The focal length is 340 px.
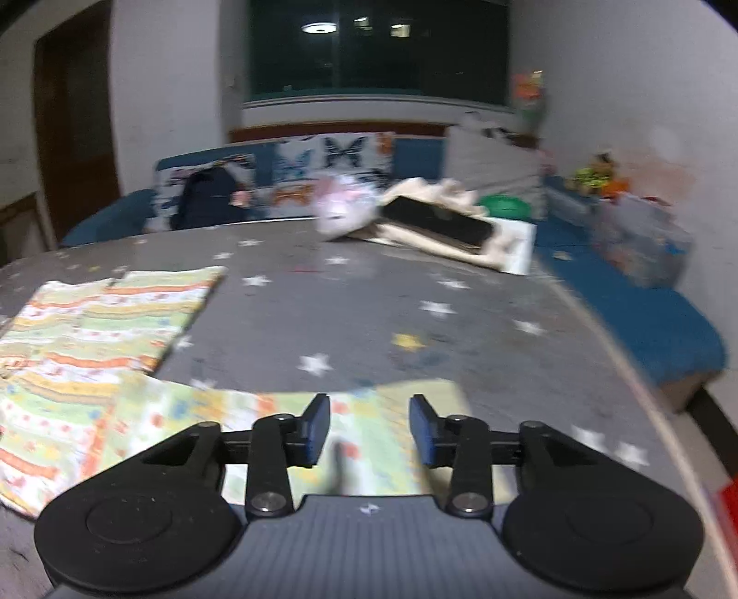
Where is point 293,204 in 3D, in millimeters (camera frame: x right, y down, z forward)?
(-375, -570, 1621)

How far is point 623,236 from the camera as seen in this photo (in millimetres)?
1042

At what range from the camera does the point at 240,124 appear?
2046 millimetres

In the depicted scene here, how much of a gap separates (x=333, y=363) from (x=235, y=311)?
4.86 inches

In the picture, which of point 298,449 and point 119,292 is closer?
point 298,449

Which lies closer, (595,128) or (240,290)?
(240,290)

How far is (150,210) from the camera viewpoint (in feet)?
5.032

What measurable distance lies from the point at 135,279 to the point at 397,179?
1.615m

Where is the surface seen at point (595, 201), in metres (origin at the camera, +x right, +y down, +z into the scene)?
(0.989, -0.513, 1.188)

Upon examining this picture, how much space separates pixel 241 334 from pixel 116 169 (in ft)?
7.675

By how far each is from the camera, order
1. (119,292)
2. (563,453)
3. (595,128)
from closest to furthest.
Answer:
(563,453) → (119,292) → (595,128)

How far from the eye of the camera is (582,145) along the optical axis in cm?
149.3

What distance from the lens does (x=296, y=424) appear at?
0.095 m

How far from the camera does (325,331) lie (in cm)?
28.5

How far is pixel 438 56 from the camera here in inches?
80.24

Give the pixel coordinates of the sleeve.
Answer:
[257,414]

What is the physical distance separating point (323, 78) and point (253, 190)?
122.0cm

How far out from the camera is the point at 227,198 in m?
1.314
